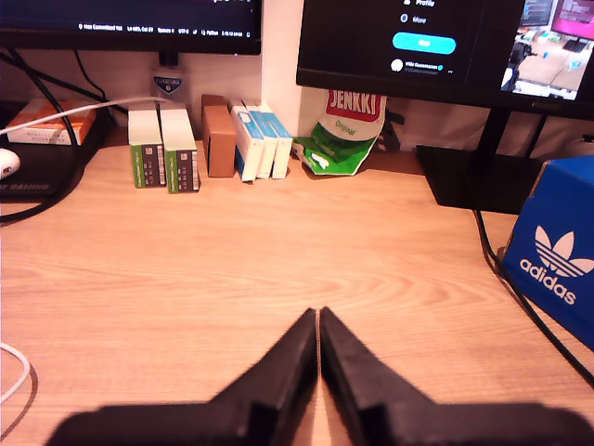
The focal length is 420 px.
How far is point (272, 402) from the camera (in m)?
0.078
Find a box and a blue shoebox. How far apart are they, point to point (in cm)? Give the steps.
Box: pixel (145, 141), depth ≈ 43.5 cm
Blue shoebox: pixel (549, 253), depth ≈ 33.9 cm
Difference across the image ≈ 37.8 cm
Depth difference = 43.5 - 33.9 = 9.6 cm
Distance = √(difference across the image² + depth difference²) = √(37.8² + 9.6²) = 39.0 cm
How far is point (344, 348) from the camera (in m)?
0.101
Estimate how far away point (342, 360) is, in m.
0.096
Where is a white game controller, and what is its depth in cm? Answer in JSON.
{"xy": [9, 160], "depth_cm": 41.6}
